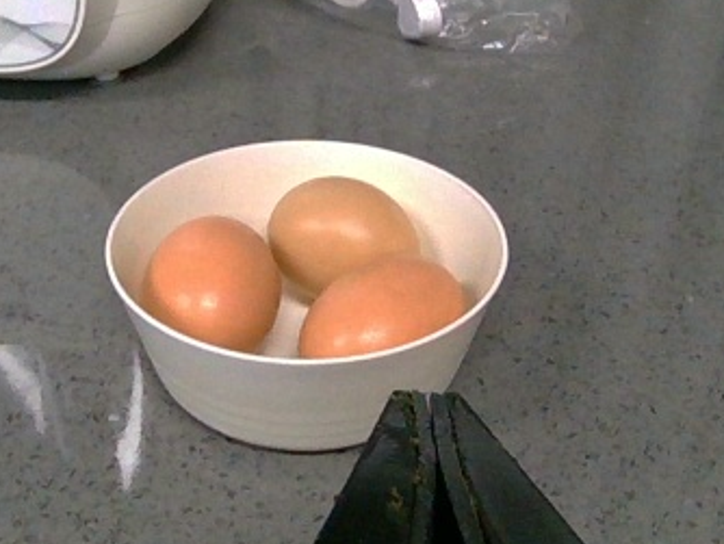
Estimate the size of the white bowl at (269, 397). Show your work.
True size ≈ 10.7 cm
Opposite edges: (120, 295), (490, 295)
Apparent size = 490 − 120 = 370 px
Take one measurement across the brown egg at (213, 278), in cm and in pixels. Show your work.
True size ≈ 4.0 cm
Opposite edges: (153, 258), (278, 300)
Apparent size = √((278 − 153)² + (300 − 258)²) = 132 px
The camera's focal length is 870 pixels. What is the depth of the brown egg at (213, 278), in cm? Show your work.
Depth = focal length × true size ÷ apparent size = 870 × 4.0 ÷ 132 = 26.4 cm
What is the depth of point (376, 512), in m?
0.077
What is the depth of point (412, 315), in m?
0.234
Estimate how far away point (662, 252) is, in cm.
34.2
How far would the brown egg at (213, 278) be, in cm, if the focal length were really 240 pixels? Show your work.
Depth = focal length × true size ÷ apparent size = 240 × 4.0 ÷ 132 = 7.3 cm
